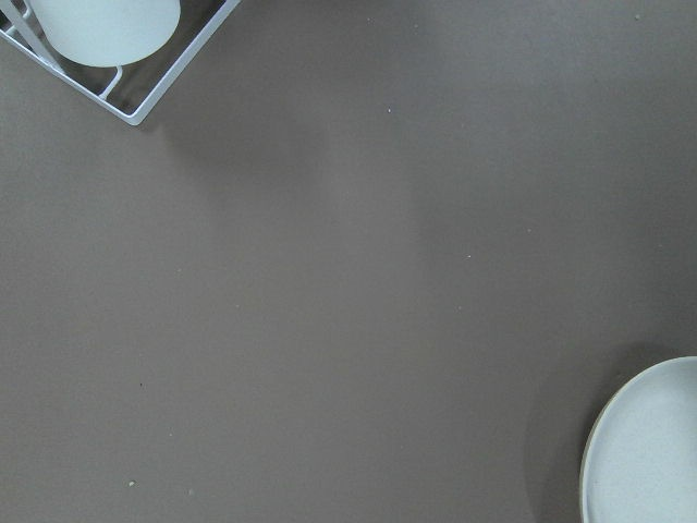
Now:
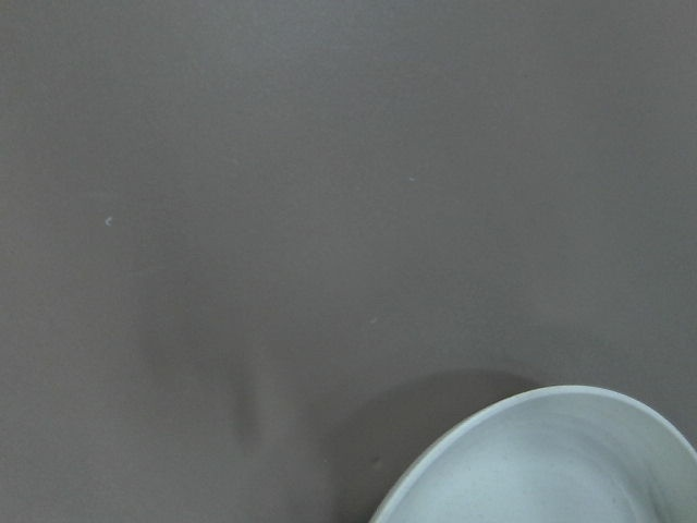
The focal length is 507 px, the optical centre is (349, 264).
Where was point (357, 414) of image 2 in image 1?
[613, 349]
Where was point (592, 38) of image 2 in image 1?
out of view
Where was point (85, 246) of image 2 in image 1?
[518, 238]
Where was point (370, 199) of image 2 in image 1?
[638, 250]
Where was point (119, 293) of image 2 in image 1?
[526, 260]
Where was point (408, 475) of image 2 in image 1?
[641, 376]
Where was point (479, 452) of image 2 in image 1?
[673, 390]
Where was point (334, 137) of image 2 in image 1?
[626, 218]
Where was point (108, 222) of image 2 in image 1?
[528, 231]
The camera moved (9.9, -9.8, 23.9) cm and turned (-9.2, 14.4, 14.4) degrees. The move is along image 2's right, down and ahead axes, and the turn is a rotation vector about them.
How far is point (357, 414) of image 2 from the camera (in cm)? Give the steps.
Same point in image 1: (613, 349)
Lens distortion: small
With the camera's turn undone = (613, 349) rotated by (9.2, -14.4, -14.4) degrees = (469, 217)
Disparity in y = 217 − 414 = -197 px
Pixels from centre = 217 − 264 = -47 px
Depth = (focal length × move down − pixels from centre × move ahead) / disparity = (507 × (-9.8) − (-47) × 23.9) / (-197) = (-4968.6 − (-1123.3)) / (-197) = -3845.3 / (-197) = 19.5 cm
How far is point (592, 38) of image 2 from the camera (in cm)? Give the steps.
Same point in image 1: out of view, so can't triangulate
Estimated depth ≈ 25.2 cm
